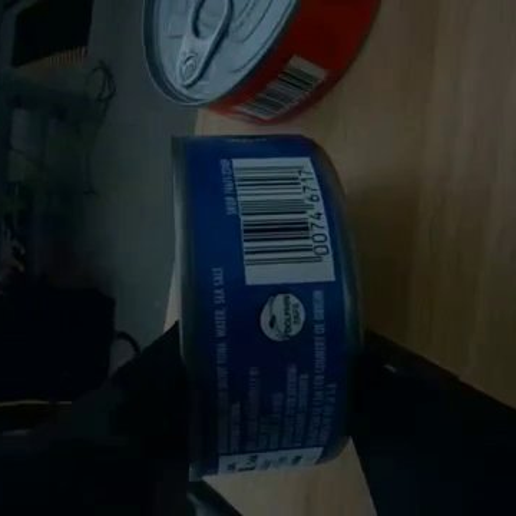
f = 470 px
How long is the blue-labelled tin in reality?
68 mm
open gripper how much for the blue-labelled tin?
32 mm
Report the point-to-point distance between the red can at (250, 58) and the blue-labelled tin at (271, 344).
91 mm
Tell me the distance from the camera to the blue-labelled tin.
82 mm
